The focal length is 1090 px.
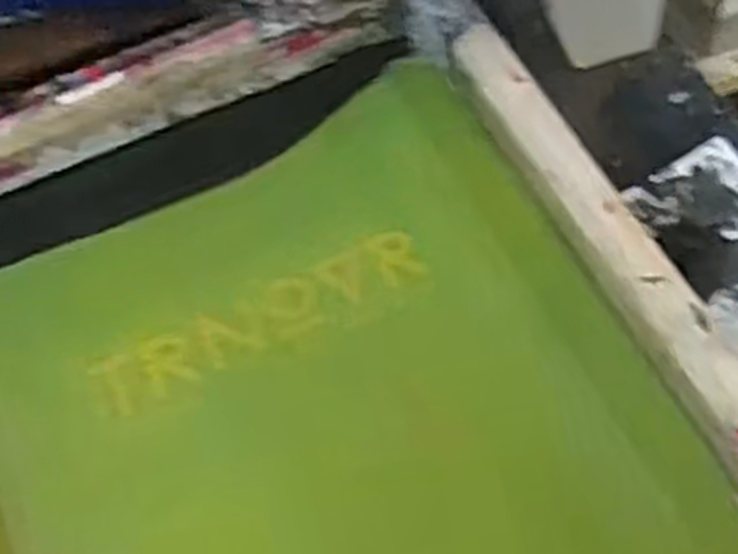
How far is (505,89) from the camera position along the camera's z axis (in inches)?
25.34

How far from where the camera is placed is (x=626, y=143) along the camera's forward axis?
2.238 feet

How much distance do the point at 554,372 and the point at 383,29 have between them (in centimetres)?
26.5

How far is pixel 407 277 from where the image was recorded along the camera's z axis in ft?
2.075

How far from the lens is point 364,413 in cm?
59.9

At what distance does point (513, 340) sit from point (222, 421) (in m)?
0.162

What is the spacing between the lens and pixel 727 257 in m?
0.628

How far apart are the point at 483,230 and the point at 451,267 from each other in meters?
0.029

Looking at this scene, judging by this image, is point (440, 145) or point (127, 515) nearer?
point (127, 515)

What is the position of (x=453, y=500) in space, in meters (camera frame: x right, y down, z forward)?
(0.045, 0.118, 0.576)

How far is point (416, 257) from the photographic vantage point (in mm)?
637

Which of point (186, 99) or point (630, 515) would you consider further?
point (186, 99)

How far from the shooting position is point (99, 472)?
59.3 centimetres

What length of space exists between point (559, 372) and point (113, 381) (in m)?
0.242

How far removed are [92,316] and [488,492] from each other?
0.803 feet

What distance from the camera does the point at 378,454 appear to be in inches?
23.19

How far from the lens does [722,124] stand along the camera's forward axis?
0.677m

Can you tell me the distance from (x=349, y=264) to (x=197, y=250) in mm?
91

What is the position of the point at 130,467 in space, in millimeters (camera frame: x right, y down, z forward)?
(-120, 99, 593)

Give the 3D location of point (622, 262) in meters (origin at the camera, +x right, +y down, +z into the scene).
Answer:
(0.136, -0.008, 0.570)
